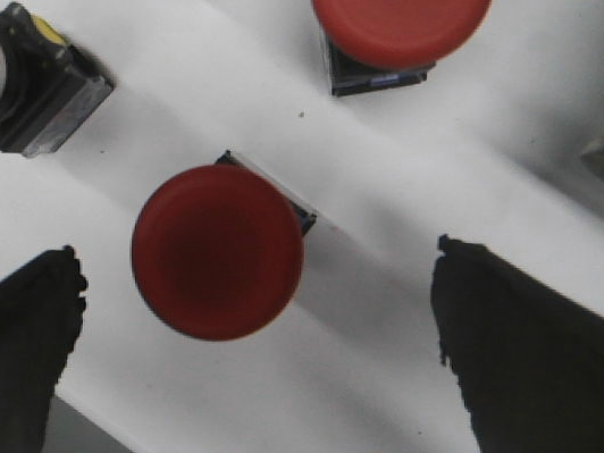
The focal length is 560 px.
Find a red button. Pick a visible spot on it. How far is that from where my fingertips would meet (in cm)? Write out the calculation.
Where the fingertips would meet: at (254, 316), depth ≈ 11.6 cm
Red button: at (216, 237), depth ≈ 12.2 cm
Ahead = object depth - fingertip depth = 12.2 - 11.6 = 0.6 cm
Right of the fingertips ≈ -0.8 cm
Down from the fingertips ≈ -1.5 cm
Straight-line distance = √(ahead² + right² + down²) = √(0.6² + (-0.8)² + (-1.5)²) = 1.8 cm
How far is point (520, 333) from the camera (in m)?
0.09
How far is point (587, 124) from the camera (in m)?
0.18
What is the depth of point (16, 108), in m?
0.16
